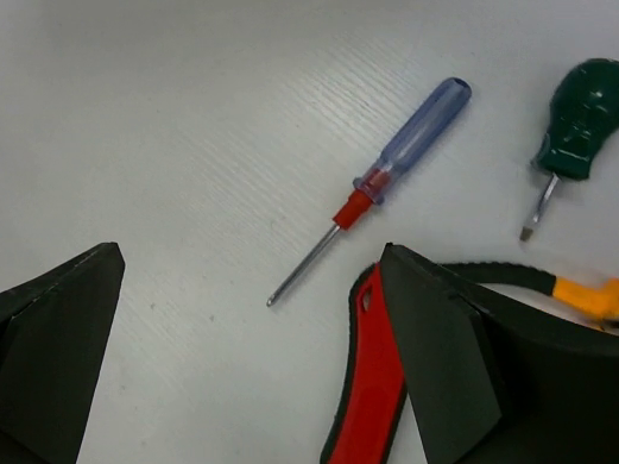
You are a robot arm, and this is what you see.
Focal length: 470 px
> How far is the green-handled screwdriver at pixel column 591, row 104 beyond where the jaws currently end, along the gripper axis (centimeters)? Use a full sentence.
The remaining forward travel before the fingers are even with the green-handled screwdriver at pixel column 591, row 104 is 9.4 cm.
> left or right to line up w/ the blue-handled screwdriver at pixel column 443, row 106? Use a full sentence.
Aligning the TCP with the blue-handled screwdriver at pixel column 443, row 106 requires a shift to the right.
> Sideways distance, fingertips to the green-handled screwdriver at pixel column 591, row 104 (centimeters)? Use a full sentence.
With respect to the gripper tips, the lateral displacement of the green-handled screwdriver at pixel column 591, row 104 is 16.3 cm right.
> The blue-handled screwdriver at pixel column 443, row 106 — how far ahead of the fingertips along the approach axis (centimeters)? Use a full sentence.
The blue-handled screwdriver at pixel column 443, row 106 lies ahead of the gripper tips, along the gripper axis, by 11.6 cm.
